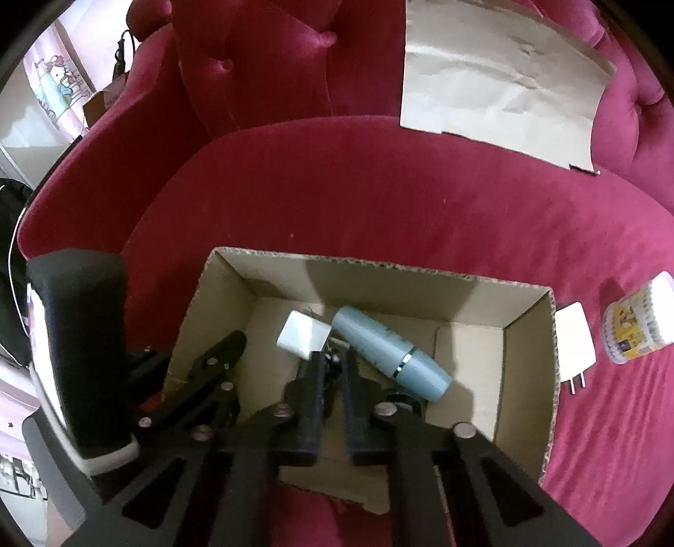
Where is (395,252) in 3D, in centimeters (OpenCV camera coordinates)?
(5.1, -3.3, 20.3)

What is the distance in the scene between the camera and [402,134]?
0.267m

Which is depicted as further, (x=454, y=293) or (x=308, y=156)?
(x=308, y=156)

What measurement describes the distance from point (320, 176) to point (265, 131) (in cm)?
18.4

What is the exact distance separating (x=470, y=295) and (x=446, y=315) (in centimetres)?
3.4

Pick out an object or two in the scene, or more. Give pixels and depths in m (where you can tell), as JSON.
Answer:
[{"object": "tube", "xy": [390, 354], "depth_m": 0.149}, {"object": "charger", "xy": [575, 345]}]

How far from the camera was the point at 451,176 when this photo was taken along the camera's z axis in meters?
0.225

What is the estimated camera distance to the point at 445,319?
16.5 cm

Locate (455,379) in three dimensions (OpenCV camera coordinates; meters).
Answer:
(0.083, 0.058, 0.153)

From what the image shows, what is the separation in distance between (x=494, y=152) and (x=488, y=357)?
239 millimetres

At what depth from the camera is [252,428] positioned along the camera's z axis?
0.069 metres

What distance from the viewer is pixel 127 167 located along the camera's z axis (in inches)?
11.14

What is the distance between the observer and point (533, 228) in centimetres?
18.3

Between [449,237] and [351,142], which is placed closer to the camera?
[449,237]

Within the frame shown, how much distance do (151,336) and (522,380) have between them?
1.038ft

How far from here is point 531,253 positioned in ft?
0.576

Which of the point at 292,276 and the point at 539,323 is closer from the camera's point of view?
the point at 539,323

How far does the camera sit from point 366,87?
0.280 m
